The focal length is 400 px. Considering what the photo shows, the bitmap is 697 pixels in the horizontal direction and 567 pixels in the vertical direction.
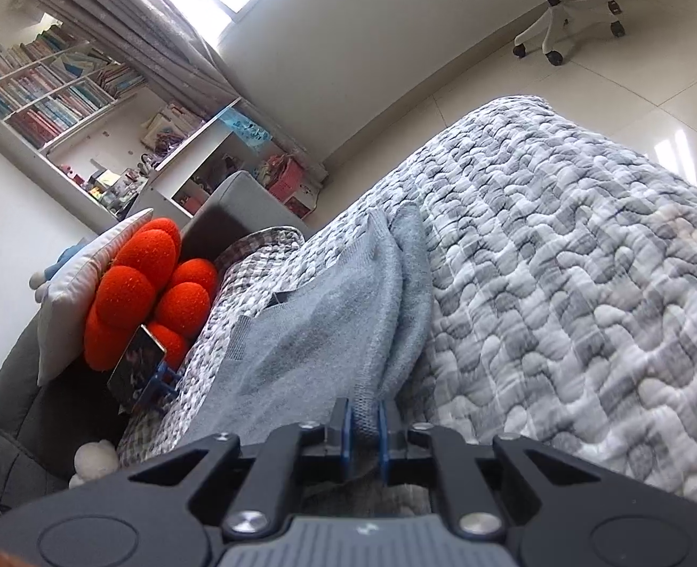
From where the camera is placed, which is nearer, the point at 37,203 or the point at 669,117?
the point at 669,117

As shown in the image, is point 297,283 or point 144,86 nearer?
point 297,283

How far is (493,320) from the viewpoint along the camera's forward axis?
224 millimetres

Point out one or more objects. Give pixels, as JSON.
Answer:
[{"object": "sweater", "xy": [319, 325]}]

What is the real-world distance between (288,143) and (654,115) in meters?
1.85

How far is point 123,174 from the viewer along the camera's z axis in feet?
5.58

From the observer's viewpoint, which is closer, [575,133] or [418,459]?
[418,459]

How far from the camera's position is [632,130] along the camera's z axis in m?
0.74

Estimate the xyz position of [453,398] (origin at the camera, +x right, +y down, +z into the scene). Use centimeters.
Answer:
(5.9, 6.4, 21.2)

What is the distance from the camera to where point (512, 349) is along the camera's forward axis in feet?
0.66

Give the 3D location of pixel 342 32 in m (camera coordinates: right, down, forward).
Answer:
(-0.044, -1.354, 1.831)

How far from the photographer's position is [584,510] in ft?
0.16

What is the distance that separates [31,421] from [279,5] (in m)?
2.15

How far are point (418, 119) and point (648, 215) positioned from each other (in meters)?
1.88

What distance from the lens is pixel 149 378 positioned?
2.072 feet

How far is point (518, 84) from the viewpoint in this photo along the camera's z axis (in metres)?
1.35

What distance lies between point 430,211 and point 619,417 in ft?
0.85

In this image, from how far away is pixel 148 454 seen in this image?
597 millimetres
